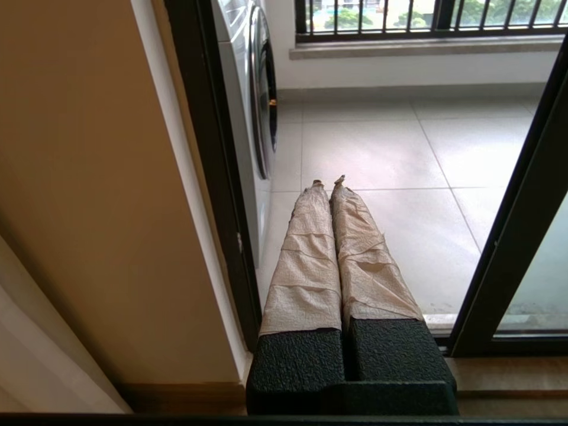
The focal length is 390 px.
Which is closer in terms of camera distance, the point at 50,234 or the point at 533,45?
the point at 50,234

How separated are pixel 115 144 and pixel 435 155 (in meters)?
1.527

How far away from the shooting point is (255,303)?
0.844 m

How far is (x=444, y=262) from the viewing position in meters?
1.231

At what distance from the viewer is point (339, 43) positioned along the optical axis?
81.15 inches

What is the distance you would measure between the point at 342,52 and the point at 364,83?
0.683ft

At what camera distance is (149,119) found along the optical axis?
1.504 ft

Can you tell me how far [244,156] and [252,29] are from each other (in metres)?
0.326

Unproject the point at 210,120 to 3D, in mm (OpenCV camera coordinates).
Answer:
(-103, -129, 550)

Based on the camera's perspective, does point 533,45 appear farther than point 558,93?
Yes

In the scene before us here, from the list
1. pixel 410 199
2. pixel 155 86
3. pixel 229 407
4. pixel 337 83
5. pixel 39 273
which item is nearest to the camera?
pixel 155 86

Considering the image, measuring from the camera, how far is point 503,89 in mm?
2085

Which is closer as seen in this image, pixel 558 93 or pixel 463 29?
pixel 558 93

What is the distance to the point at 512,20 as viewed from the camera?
1.987m

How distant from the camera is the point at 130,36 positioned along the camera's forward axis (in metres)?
0.400

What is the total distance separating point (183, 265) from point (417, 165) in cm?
130.5

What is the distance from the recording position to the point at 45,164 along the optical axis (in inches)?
19.90

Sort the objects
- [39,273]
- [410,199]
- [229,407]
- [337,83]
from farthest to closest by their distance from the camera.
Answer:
[337,83] > [410,199] > [229,407] > [39,273]

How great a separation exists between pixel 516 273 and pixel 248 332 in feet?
1.921

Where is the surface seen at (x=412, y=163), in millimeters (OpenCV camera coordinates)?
(554, -218, 1681)

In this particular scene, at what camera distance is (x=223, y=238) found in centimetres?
69.8

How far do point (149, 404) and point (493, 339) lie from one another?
84.4cm

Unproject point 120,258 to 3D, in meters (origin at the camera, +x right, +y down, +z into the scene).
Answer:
(-0.258, 0.072, 0.616)
